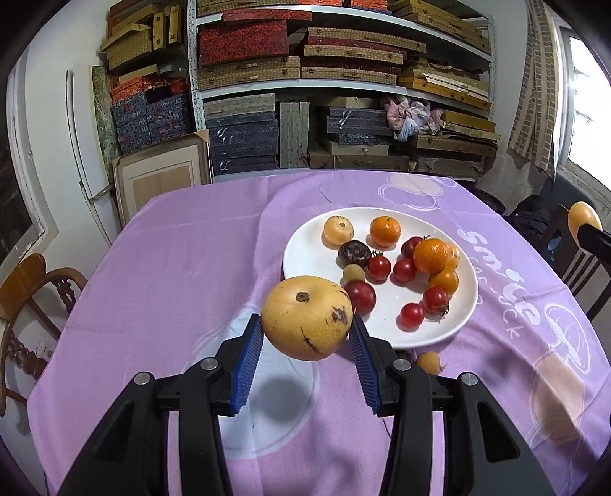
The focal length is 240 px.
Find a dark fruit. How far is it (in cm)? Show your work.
Position in the image: (354, 252)
Edge pixels: (343, 243), (367, 261)
Size in pixels = sqrt((367 - 343)**2 + (261 - 243)**2) = 30 px
Actual size ~ 3.9 cm
Distance = focal length * actual size / size in pixels = 240 * 3.9 / 30 = 31.2 cm
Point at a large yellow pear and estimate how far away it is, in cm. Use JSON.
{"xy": [307, 317], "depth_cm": 10.2}
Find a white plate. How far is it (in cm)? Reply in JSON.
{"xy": [306, 255], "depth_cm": 31.6}
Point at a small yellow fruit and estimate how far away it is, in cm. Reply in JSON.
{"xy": [428, 361], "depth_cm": 18.9}
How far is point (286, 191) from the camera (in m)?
0.503
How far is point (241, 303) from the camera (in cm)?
25.5
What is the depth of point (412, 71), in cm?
92.4
